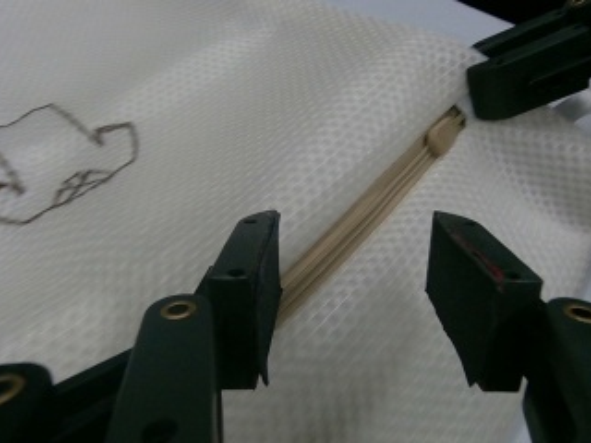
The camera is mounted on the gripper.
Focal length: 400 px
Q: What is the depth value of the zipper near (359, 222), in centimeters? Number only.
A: 13.4
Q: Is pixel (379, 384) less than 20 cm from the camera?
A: Yes
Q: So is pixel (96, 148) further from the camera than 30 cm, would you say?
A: No
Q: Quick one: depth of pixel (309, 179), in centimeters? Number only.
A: 13.6
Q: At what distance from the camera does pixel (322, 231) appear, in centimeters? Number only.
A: 13.2
